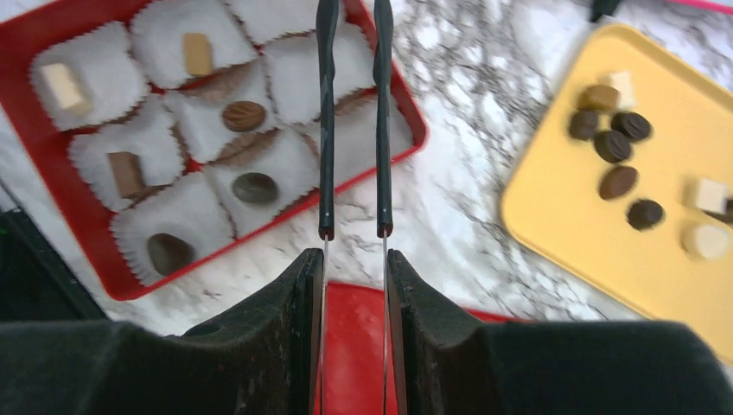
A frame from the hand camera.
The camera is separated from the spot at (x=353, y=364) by 32 centimetres.
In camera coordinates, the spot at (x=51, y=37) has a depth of 27 centimetres.
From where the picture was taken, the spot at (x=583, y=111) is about 33 centimetres away.
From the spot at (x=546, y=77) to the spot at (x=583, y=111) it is 5 centimetres.
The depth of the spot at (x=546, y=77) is 34 centimetres.
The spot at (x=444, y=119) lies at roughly 33 centimetres from the camera.
